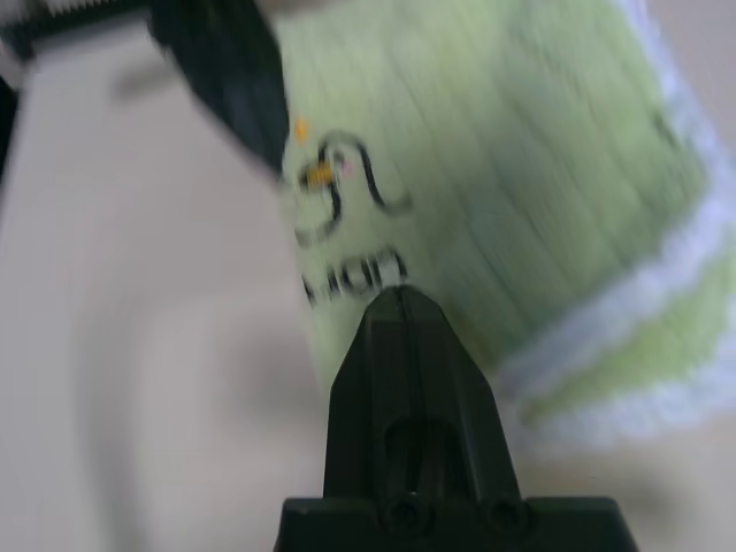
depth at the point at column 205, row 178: 6.9 in
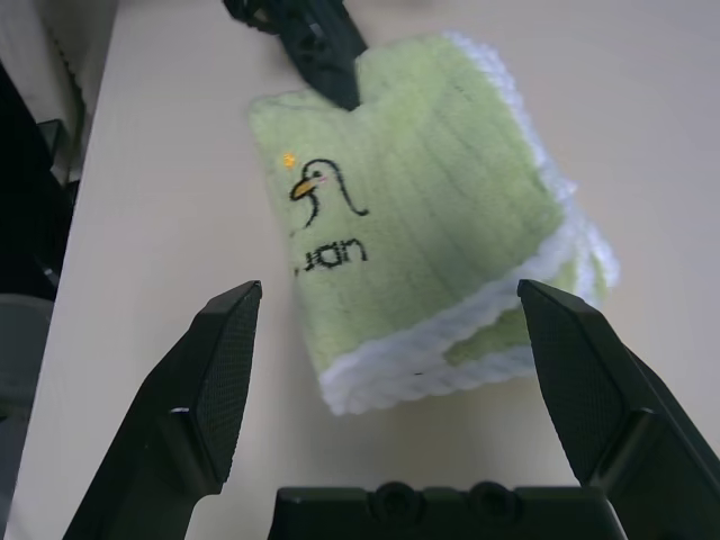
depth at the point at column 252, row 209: 9.2 in
